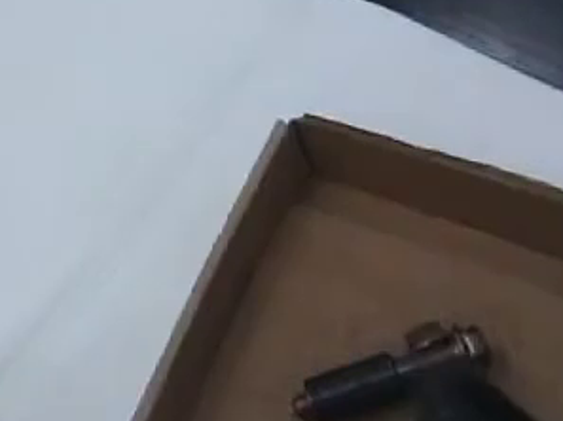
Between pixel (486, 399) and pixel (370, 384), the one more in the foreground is pixel (486, 399).
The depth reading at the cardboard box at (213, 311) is 35.6 cm.
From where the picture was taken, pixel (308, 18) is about 43.2 cm away.
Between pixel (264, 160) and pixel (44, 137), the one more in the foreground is pixel (264, 160).
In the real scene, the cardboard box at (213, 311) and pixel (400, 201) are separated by 9.2 cm, point to point.
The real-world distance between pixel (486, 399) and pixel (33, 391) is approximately 29.6 cm.
